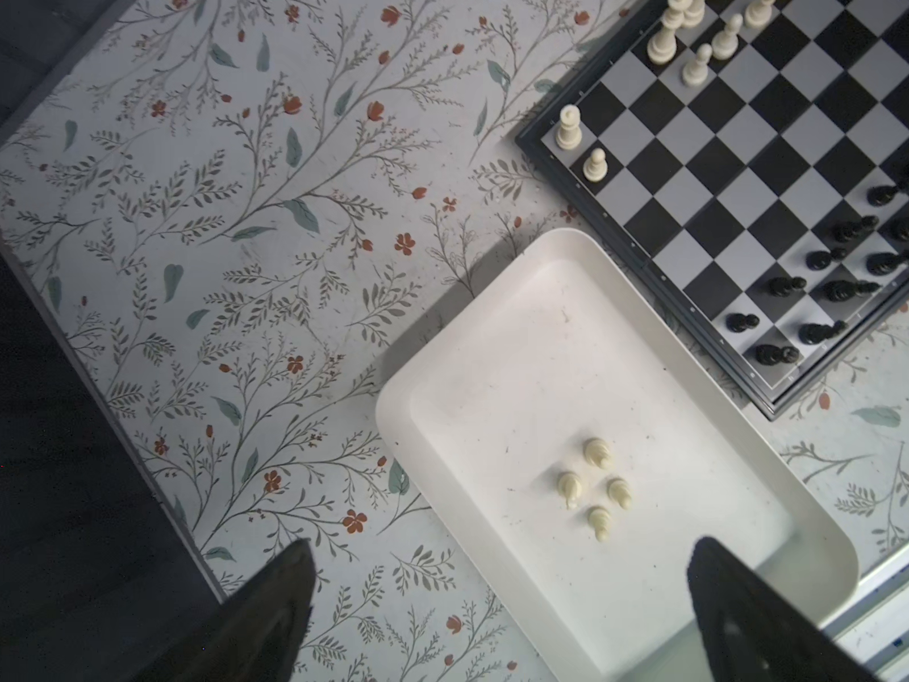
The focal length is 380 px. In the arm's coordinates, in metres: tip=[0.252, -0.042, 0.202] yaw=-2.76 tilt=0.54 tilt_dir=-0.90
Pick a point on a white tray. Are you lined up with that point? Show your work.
White tray: pixel (559, 363)
Spot straight below the gripper: (541, 430)
Error right in the image ≈ 0.013 m
Error up in the image ≈ 0.046 m
Image right, in the arm's axes = (cos(yaw), sin(yaw)) = (cos(-2.76), sin(-2.76)) = (-0.928, -0.372)
Image up, in the arm's axes = (-sin(yaw), cos(yaw)) = (0.372, -0.928)
Move = error right × image right + error up × image up = 0.013 × (-0.928, -0.372) + 0.046 × (0.372, -0.928) = (0.005, -0.048) m
New position = tip + move = (0.252, -0.042) + (0.005, -0.048) = (0.257, -0.090) m
Distance to move = √(0.005² + (-0.048)²) = 0.048 m
Lined up (within 0.02 m)? 0.048 ≥ 0.02, so no
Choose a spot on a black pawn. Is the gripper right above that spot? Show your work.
Black pawn: pixel (737, 323)
Spot straight below the gripper: (541, 430)
Error right in the image ≈ 0.127 m
Error up in the image ≈ 0.070 m
Image right, in the arm's axes = (cos(yaw), sin(yaw)) = (cos(-2.76), sin(-2.76)) = (-0.928, -0.372)
Image up, in the arm's axes = (-sin(yaw), cos(yaw)) = (0.372, -0.928)
Move = error right × image right + error up × image up = 0.127 × (-0.928, -0.372) + 0.070 × (0.372, -0.928) = (-0.092, -0.112) m
New position = tip + move = (0.252, -0.042) + (-0.092, -0.112) = (0.160, -0.154) m
Distance to move = √((-0.092)² + (-0.112)²) = 0.145 m
Lined up (within 0.02 m)? 0.145 ≥ 0.02, so no
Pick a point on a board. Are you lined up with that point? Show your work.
Board: pixel (749, 159)
Spot straight below the gripper: (541, 430)
Error right in the image ≈ 0.139 m
Error up in the image ≈ 0.172 m
Image right, in the arm's axes = (cos(yaw), sin(yaw)) = (cos(-2.76), sin(-2.76)) = (-0.928, -0.372)
Image up, in the arm's axes = (-sin(yaw), cos(yaw)) = (0.372, -0.928)
Move = error right × image right + error up × image up = 0.139 × (-0.928, -0.372) + 0.172 × (0.372, -0.928) = (-0.065, -0.211) m
New position = tip + move = (0.252, -0.042) + (-0.065, -0.211) = (0.187, -0.253) m
Distance to move = √((-0.065)² + (-0.211)²) = 0.221 m
Lined up (within 0.02 m)? 0.221 ≥ 0.02, so no
